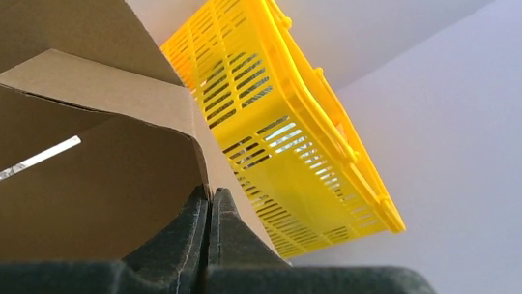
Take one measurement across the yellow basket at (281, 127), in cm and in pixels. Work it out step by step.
Actual size ≈ 46.6 cm
Edge pixels: (208, 1), (345, 239)
Size in pixels = √((345 − 208)² + (239 − 1)²) = 275 px
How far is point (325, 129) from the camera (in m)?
0.416
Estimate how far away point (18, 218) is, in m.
0.231
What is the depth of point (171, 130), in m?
0.143
